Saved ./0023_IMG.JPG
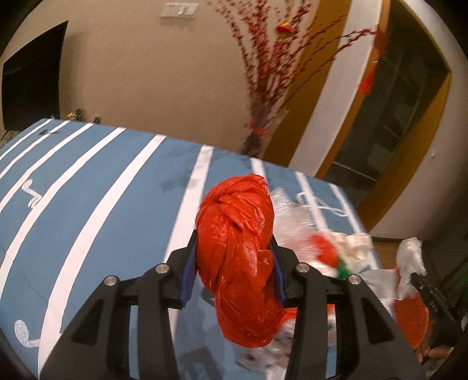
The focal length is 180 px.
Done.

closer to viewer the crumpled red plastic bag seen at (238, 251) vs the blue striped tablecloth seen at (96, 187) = crumpled red plastic bag
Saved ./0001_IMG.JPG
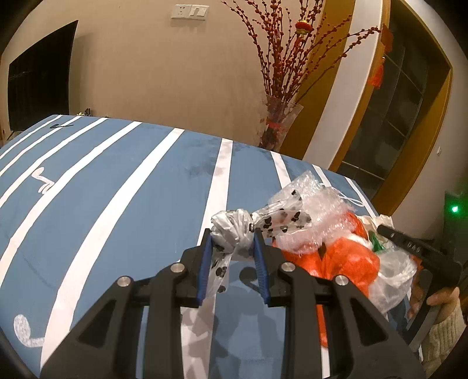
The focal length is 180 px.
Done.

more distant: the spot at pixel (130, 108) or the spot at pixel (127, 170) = spot at pixel (130, 108)
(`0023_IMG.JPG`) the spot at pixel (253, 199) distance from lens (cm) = 11
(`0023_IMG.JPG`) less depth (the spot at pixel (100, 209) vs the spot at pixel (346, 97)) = spot at pixel (100, 209)
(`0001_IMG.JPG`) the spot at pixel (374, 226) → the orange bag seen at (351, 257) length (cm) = 12
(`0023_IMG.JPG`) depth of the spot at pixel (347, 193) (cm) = 151
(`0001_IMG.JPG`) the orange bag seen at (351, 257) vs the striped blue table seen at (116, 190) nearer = orange bag
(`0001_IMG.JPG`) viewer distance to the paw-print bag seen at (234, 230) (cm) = 11
